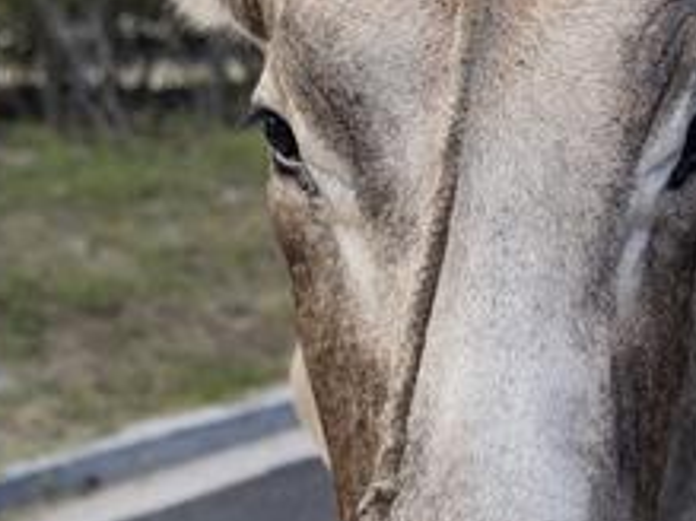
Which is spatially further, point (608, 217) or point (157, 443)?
point (157, 443)

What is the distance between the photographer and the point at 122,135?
10544 mm

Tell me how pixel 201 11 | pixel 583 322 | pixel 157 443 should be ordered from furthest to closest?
pixel 157 443 → pixel 201 11 → pixel 583 322

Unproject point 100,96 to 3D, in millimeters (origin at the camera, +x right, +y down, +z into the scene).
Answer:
(-1459, -969, 10710)

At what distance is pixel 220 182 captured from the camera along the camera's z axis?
32.1 feet

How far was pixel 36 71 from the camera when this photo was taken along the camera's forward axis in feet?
35.4

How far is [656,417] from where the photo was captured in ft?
7.75

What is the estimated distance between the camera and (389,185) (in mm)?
2264

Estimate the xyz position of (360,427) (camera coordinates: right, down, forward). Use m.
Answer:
(0.02, 0.22, 2.36)

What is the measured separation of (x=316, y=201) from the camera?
8.00ft

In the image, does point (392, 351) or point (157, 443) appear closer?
point (392, 351)

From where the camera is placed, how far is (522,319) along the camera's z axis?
6.87ft

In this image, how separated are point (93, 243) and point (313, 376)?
6.23 meters

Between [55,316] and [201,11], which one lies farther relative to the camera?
[55,316]

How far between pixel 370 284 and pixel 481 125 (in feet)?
0.87

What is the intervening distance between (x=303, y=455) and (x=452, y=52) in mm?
4652

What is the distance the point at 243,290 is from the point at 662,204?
6.09m

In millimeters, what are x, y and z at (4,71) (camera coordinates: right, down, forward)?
(-2028, -1123, 10796)

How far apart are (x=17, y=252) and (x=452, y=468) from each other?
6.65 m

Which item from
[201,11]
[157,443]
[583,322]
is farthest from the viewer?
[157,443]

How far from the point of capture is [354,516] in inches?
95.4

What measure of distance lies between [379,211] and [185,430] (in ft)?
15.2

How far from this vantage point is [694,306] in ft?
9.01
